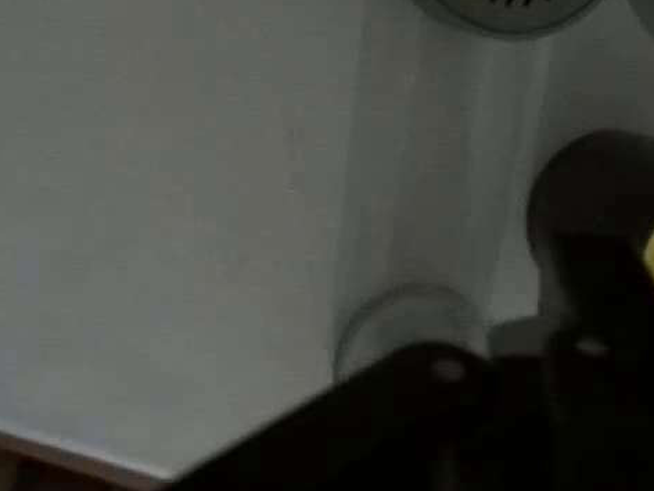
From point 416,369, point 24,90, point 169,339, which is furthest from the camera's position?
point 169,339

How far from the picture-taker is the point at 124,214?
16.86 inches

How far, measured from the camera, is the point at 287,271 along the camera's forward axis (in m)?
0.45

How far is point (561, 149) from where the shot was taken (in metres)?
0.47

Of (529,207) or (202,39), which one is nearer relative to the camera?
(202,39)

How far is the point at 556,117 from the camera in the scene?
465 millimetres

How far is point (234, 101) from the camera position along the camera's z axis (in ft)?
1.40

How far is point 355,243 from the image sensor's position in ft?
1.50

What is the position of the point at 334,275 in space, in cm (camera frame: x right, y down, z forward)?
(0.4, 1.3, 45.8)

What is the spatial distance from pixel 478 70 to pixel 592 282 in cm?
31.6

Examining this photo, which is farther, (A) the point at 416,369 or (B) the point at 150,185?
(B) the point at 150,185

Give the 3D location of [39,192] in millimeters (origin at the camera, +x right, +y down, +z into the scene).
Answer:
(-114, -22, 418)

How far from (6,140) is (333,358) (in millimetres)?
169

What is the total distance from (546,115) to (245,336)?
0.17 m

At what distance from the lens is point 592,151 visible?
0.45 meters

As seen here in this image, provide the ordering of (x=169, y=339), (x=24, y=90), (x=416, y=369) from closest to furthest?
(x=416, y=369), (x=24, y=90), (x=169, y=339)

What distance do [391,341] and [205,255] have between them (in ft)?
0.30

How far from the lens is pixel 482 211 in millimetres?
467

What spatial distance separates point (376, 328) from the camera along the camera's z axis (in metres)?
0.46

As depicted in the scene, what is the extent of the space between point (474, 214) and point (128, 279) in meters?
0.16

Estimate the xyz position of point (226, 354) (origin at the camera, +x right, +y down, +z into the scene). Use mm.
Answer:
(-43, 47, 456)

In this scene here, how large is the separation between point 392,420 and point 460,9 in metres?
0.34
